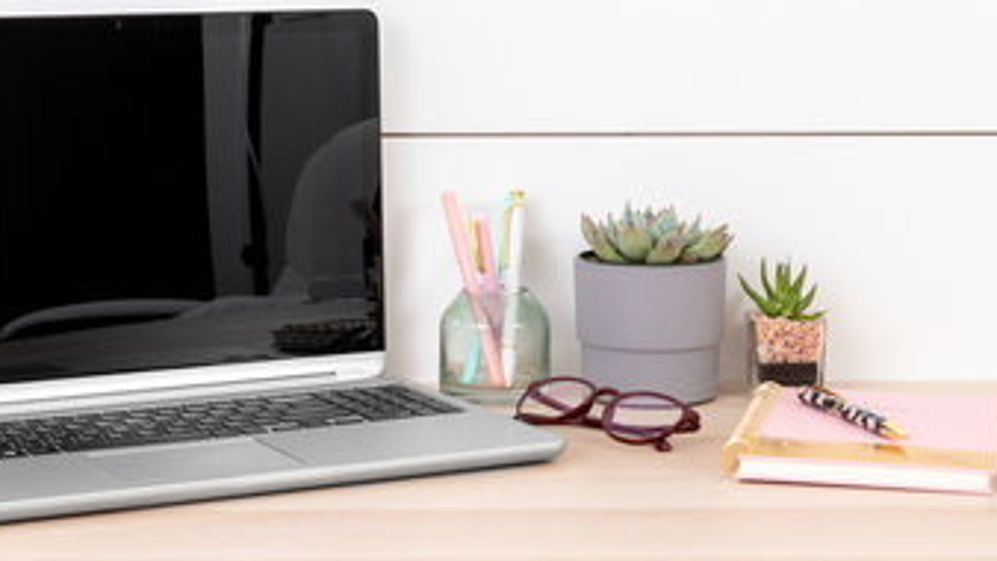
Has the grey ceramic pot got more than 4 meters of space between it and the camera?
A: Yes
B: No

B: No

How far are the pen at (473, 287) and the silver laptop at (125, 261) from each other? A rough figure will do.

0.2 meters

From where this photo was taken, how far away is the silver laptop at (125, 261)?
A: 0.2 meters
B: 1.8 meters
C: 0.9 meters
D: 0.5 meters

B: 1.8 meters

